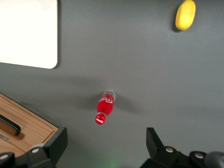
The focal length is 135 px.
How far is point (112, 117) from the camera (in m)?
0.575
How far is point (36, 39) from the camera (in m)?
0.504
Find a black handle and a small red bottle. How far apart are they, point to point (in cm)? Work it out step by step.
Black handle: at (11, 125), depth ≈ 45.6 cm
Small red bottle: at (104, 106), depth ≈ 41.6 cm
Gap across the image ≈ 32.8 cm
Depth gap = 45.6 - 41.6 = 4.0 cm
Total distance = √(gap across the image² + depth gap²) = √(32.8² + 4.0²) = 33.0 cm
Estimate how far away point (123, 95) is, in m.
0.544
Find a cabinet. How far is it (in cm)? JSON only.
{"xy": [31, 128], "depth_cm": 52.6}
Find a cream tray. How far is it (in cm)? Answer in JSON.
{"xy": [28, 34], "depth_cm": 50.2}
